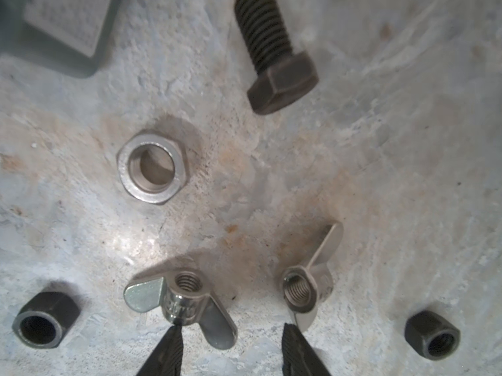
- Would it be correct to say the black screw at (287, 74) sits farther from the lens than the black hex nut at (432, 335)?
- no
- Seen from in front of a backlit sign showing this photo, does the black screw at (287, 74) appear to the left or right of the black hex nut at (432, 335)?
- left
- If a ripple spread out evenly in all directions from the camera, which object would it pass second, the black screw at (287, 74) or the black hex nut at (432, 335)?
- the black hex nut
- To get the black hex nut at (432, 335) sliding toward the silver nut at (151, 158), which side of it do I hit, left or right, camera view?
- right
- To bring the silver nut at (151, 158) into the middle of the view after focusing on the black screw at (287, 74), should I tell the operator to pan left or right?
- left
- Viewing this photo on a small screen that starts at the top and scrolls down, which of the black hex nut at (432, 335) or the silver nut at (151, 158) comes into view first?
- the silver nut
